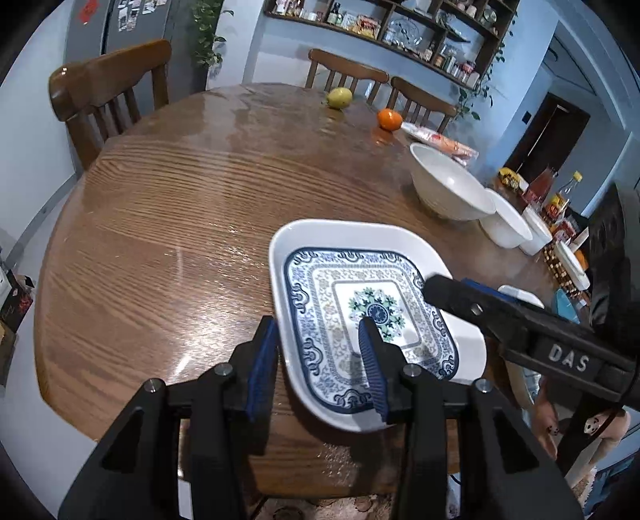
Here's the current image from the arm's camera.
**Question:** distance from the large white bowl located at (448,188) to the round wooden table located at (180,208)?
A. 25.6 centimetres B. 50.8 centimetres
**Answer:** A.

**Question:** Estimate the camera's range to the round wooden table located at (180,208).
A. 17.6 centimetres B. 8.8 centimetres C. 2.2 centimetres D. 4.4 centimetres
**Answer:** A.

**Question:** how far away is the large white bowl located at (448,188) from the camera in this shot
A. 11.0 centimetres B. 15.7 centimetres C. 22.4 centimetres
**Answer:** C.

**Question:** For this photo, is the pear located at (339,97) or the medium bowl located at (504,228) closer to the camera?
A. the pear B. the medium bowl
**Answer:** B.

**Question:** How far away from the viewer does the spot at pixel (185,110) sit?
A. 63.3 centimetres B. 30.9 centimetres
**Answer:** B.

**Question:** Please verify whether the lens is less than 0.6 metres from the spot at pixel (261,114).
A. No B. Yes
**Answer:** B.

